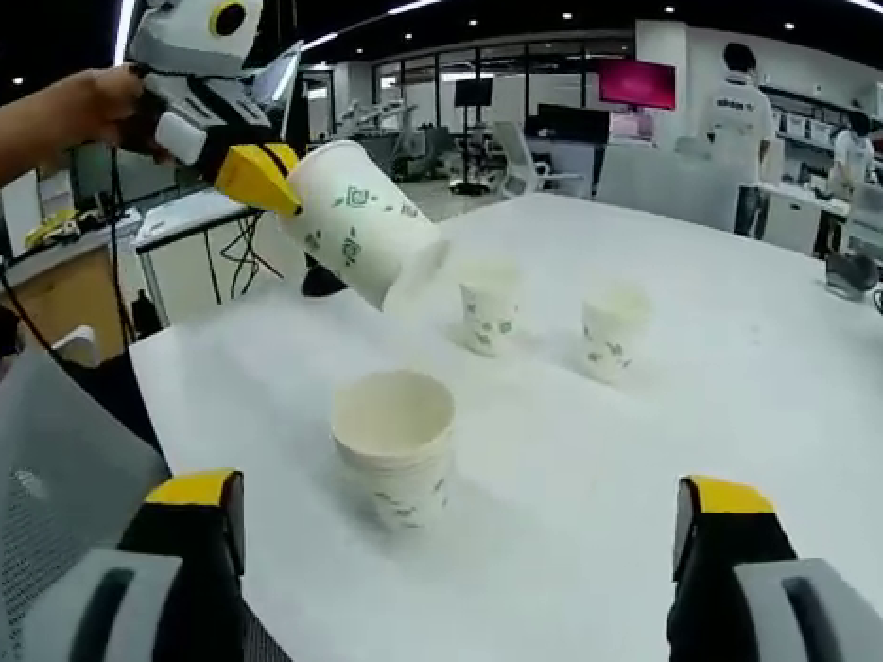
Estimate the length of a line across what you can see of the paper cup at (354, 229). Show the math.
True span ~ 5.6 cm
Endpoints: (322, 262), (397, 187)
Span in pixels = sqrt((397 - 322)**2 + (262 - 187)**2) = 106 px
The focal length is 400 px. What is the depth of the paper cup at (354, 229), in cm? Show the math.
Distance = focal length * true span / span in pixels = 400 * 5.6 / 106 = 21.1 cm
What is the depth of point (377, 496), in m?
0.211
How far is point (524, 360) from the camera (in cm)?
43.7
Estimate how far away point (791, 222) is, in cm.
193.7
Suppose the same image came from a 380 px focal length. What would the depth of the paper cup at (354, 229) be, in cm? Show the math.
Distance = focal length * true span / span in pixels = 380 * 5.6 / 106 = 20.1 cm
